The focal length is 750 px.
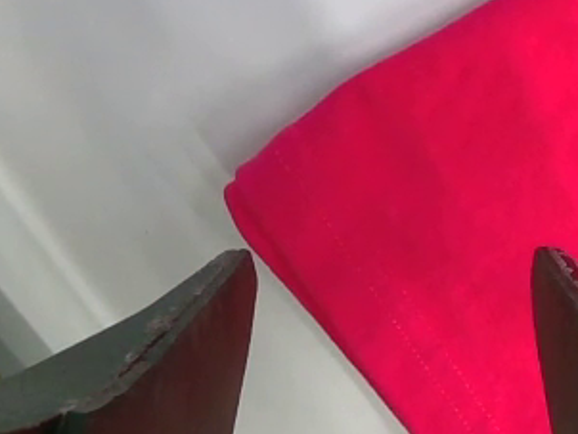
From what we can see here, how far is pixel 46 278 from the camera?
22.7cm

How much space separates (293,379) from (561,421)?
0.11 meters

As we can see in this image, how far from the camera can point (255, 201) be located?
194 mm

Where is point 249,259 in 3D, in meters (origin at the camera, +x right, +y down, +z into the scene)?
(-0.007, 0.008, 0.150)

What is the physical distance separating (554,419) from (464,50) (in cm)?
8.5

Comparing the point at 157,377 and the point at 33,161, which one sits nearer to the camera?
the point at 157,377

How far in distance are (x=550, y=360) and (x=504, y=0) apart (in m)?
0.08

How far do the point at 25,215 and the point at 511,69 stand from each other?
0.453ft

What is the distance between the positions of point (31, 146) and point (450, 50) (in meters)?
0.12

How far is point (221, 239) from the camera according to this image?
209mm

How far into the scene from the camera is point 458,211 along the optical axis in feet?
0.61

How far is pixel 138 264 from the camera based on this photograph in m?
0.22

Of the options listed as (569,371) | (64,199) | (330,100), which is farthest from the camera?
(64,199)

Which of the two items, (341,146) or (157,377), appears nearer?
(157,377)

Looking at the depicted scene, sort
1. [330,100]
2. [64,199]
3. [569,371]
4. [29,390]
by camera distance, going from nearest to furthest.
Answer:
[29,390], [569,371], [330,100], [64,199]

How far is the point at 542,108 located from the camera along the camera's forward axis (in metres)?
0.17

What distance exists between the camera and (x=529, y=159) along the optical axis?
0.579ft

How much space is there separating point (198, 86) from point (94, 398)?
122 mm

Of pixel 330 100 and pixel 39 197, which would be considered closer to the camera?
pixel 330 100

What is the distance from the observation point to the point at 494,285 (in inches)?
7.52

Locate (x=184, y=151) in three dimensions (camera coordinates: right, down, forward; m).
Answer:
(-0.026, -0.017, 0.202)

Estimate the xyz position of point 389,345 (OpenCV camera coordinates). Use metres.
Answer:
(0.028, 0.034, 0.202)

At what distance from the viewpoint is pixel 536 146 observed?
17.5 cm
